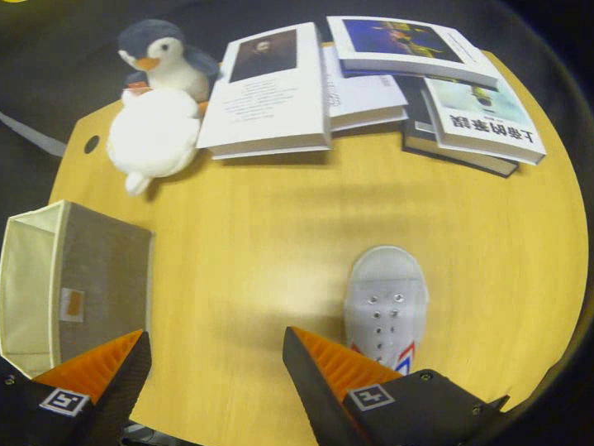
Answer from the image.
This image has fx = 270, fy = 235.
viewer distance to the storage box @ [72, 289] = 21.1 centimetres.
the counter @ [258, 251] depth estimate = 33.8 centimetres.
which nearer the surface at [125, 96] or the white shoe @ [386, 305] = The white shoe @ [386, 305].
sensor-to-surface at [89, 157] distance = 49.7 centimetres.
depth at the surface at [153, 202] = 39.9 centimetres.
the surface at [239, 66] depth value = 35.5 centimetres.
